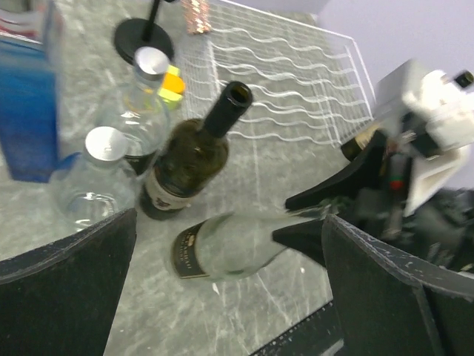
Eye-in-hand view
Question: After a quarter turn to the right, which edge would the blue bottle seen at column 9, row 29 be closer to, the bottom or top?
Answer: top

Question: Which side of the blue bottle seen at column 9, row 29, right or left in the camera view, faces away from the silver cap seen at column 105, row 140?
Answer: left

